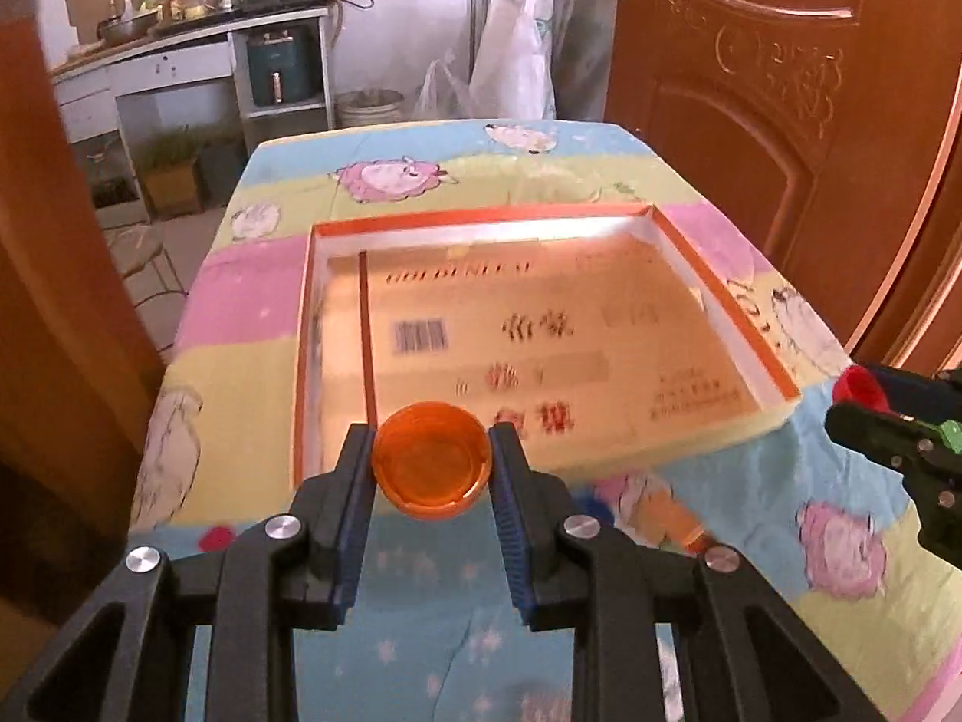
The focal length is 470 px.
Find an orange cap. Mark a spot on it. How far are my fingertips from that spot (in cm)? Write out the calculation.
Where the fingertips would meet: at (433, 437), depth ~ 13.1 cm
Orange cap: at (431, 459), depth ~ 11.0 cm
Forward = object depth - fingertip depth = 11.0 - 13.1 = -2.1 cm
Right of the fingertips ~ 0.0 cm
Down from the fingertips ~ 0.0 cm
Straight-line distance = sqrt(forward**2 + right**2 + down**2) = sqrt((-2.1)**2 + 0.0**2 + 0.0**2) = 2.1 cm
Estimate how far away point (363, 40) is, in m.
1.77
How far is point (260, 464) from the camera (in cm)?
23.8
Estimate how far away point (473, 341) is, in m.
0.30
